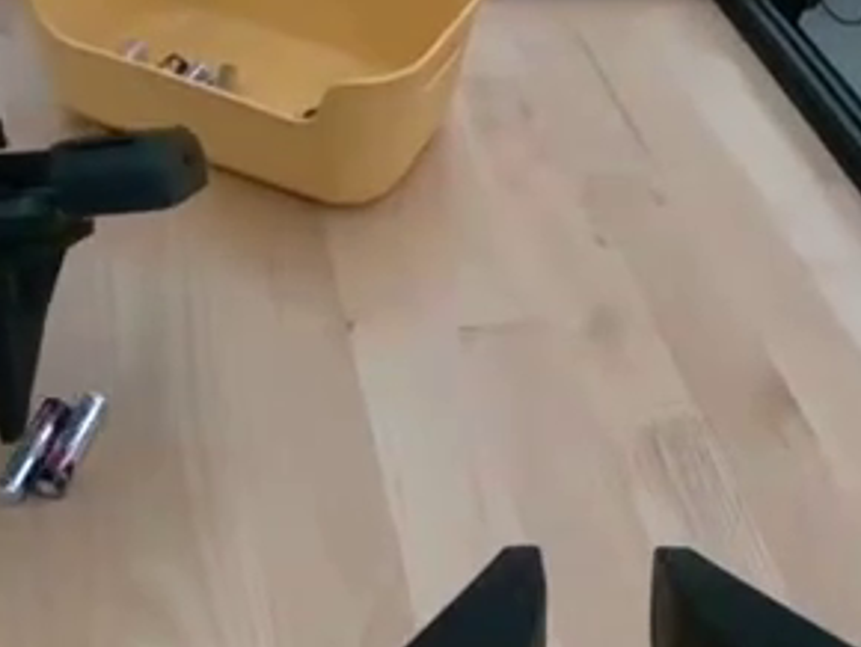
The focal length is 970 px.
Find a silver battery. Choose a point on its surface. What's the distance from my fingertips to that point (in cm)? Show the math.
Where the fingertips would meet: pixel (605, 584), depth: about 10.9 cm
Silver battery: pixel (51, 414), depth: about 34.9 cm
Ahead = object depth - fingertip depth = 34.9 - 10.9 = 24.0 cm
Right of the fingertips: about -17.7 cm
Down from the fingertips: about -2.1 cm
Total distance = sqrt(ahead^2 + right^2 + down^2) = sqrt(24.0^2 + (-17.7)^2 + (-2.1)^2) = 29.9 cm
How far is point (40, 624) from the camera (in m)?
0.306
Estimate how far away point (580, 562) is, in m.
0.352
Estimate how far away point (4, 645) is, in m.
0.299
